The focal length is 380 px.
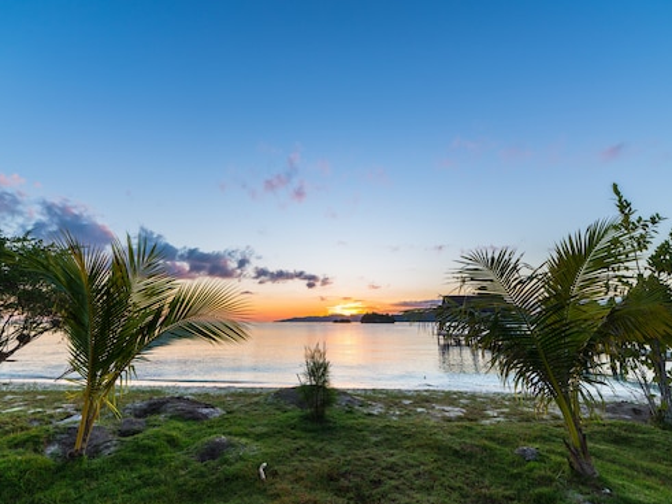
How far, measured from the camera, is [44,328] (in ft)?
54.5

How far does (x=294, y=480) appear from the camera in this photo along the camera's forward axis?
4.74 meters

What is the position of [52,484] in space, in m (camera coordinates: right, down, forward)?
(-3.34, 2.73, 4.36)

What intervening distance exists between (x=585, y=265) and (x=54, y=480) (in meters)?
6.87

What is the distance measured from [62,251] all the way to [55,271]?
312 mm

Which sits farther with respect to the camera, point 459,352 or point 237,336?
point 459,352

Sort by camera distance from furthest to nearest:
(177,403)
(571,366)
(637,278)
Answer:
(177,403), (637,278), (571,366)

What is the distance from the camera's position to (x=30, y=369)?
25.0 metres

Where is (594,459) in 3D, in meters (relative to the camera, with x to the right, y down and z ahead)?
(3.77, 3.04, 5.80)

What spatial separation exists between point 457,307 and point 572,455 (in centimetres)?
227

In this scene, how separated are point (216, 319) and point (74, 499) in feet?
8.01

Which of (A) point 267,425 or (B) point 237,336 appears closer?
(B) point 237,336

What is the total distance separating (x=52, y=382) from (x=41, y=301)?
144 inches

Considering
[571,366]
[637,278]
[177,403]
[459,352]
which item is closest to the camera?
[571,366]

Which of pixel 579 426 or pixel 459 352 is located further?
pixel 459 352

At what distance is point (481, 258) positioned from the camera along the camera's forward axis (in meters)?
5.20

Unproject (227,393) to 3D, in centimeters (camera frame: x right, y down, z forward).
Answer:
(-332, 432, 1147)

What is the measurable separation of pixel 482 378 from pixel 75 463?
20.9 metres

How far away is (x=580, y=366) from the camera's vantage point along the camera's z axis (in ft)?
15.6

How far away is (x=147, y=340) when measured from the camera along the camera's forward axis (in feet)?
16.8

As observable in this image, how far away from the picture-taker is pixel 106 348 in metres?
4.80

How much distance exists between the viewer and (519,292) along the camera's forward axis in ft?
16.0

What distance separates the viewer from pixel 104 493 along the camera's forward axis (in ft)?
13.9
